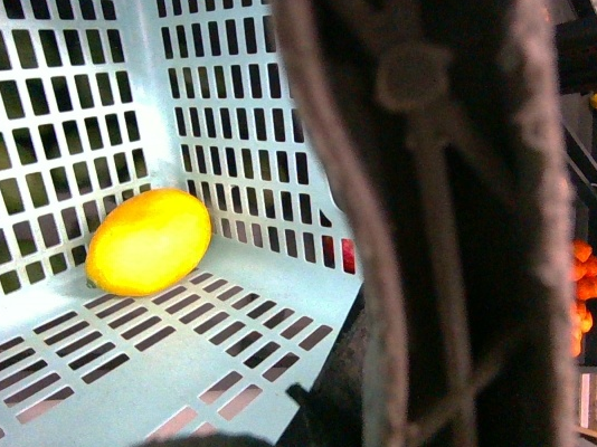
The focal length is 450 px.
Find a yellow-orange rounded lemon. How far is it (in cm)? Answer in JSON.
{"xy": [149, 240], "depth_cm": 29.6}
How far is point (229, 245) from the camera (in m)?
0.34
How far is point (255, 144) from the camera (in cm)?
29.6
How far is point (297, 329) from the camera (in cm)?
26.9
